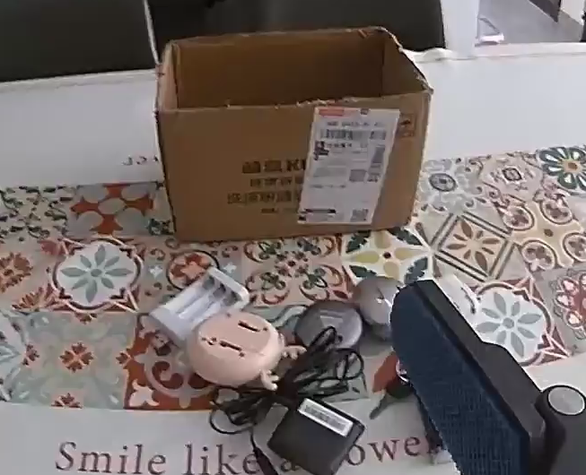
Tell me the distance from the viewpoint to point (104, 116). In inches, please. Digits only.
28.4
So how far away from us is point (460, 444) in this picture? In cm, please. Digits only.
9.0
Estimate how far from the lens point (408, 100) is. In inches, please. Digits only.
17.6
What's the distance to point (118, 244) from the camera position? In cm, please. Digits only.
53.7
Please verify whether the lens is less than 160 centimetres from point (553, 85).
yes
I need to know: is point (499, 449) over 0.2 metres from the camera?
no
